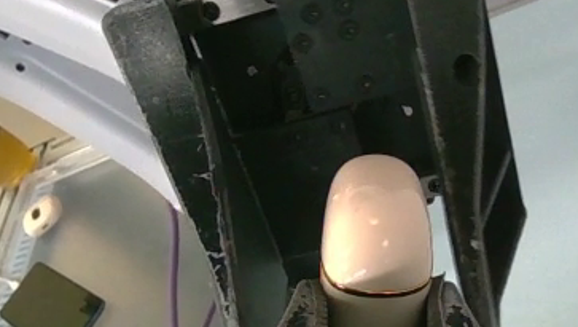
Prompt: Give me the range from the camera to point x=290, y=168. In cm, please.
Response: 22.8 centimeters

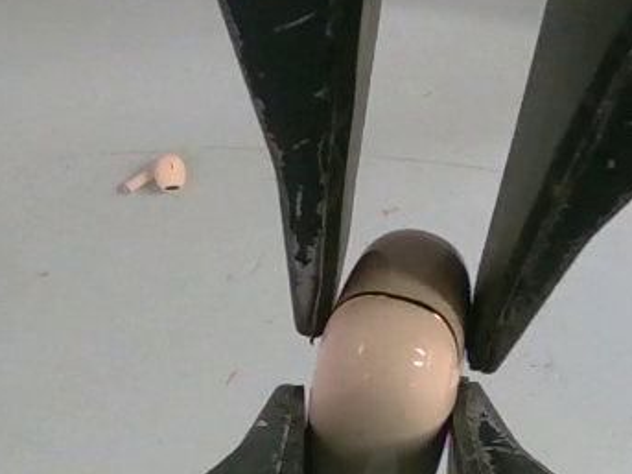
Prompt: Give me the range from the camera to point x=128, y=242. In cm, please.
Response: 39.8 centimeters

